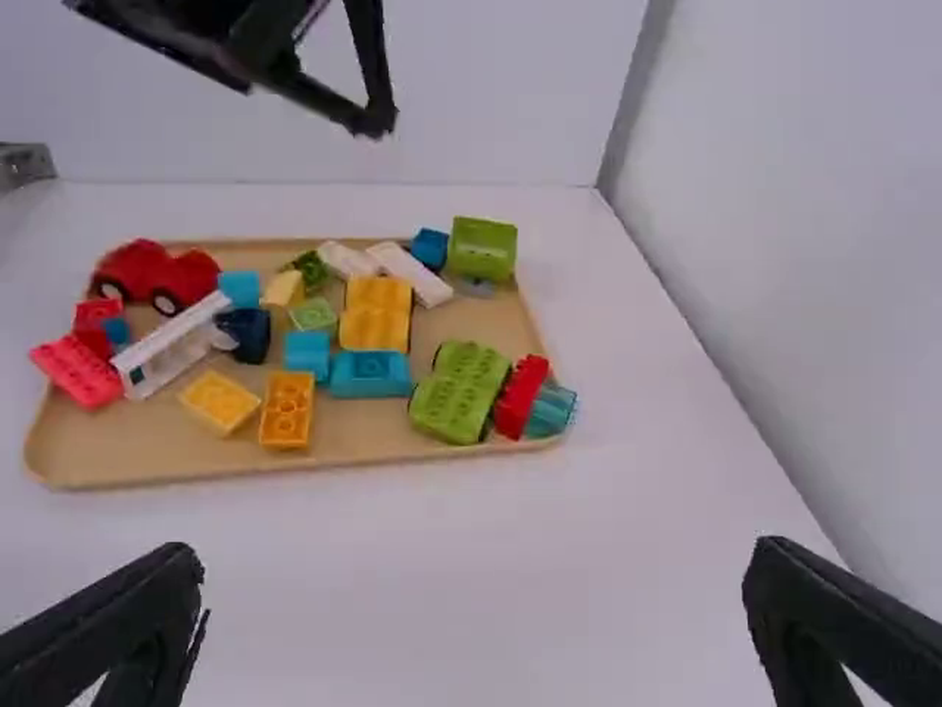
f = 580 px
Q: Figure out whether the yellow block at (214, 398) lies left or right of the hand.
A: Pretty sure it's left.
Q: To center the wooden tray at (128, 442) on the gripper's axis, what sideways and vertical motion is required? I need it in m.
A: It's 0.24 metres left and 0.15 metres down in the gripper's frame.
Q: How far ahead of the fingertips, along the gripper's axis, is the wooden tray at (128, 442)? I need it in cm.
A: 26 centimetres.
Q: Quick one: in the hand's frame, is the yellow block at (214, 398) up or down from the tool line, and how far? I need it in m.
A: Move 0.13 metres down.
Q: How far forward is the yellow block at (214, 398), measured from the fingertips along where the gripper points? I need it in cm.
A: Close to 28 centimetres.
